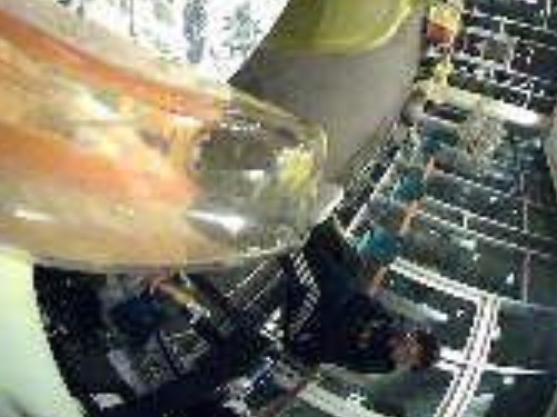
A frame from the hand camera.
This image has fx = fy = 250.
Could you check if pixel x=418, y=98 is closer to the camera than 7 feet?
No.

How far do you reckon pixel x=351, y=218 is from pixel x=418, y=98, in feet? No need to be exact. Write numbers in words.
Ten feet.

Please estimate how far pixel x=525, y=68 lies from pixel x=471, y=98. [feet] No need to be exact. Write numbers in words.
Five feet.

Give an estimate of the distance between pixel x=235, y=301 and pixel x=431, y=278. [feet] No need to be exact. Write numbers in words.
Nine feet.

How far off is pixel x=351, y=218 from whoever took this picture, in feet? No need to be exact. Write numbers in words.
Thirteen feet.

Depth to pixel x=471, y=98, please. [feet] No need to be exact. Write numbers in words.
Thirteen feet.

